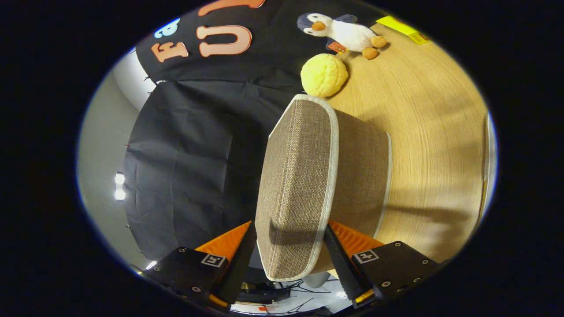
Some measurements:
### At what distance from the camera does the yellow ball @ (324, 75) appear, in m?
Approx. 0.303 metres

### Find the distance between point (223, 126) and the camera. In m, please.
Approx. 0.889 metres

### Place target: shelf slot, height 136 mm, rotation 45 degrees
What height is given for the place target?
The place target's height is 136 mm.

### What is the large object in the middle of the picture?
It is a brown woven-fabric box or bin with pale trim.

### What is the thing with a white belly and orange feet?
It is a plush penguin toy.

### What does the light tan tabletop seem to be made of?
Light-grained wood

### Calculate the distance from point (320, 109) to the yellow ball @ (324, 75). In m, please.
Approx. 0.279 metres

